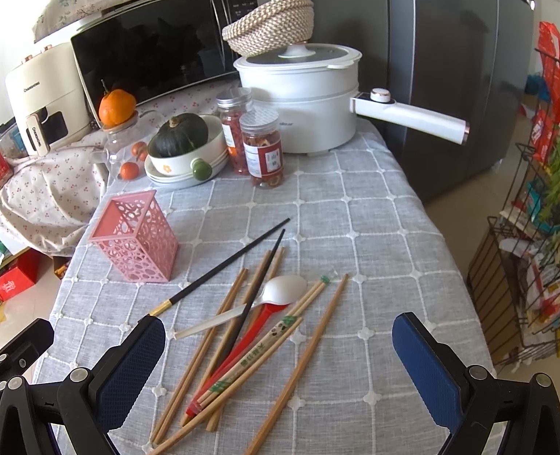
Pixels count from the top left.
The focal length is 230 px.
more distant of the surface at column 438, row 111 / the surface at column 276, row 298 = The surface at column 438, row 111
real distance the surface at column 265, row 183 to the surface at column 438, row 261 = 11.4 in
measured depth of the surface at column 261, row 189 = 17.3 in
range to the surface at column 438, row 261 = 11.9 in
dist the surface at column 228, row 329 to the surface at column 276, row 298 = 2.5 in
